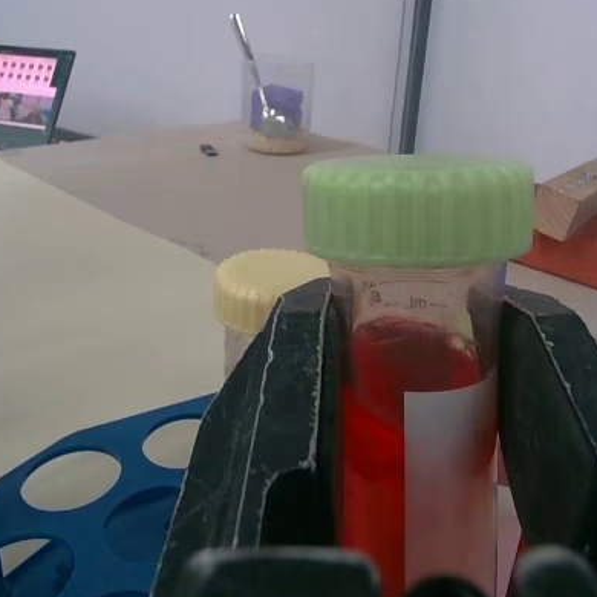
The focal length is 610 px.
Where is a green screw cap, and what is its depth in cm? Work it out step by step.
Location: (378, 210)
Endpoints: (305, 211), (533, 211)
Apparent size = 533 - 305 = 228 px
Physical size: about 2.9 cm
Depth = focal length * physical size / apparent size = 610 * 2.9 / 228 = 7.8 cm
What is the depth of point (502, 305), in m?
0.086
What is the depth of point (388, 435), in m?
0.082
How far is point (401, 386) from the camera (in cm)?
8.0
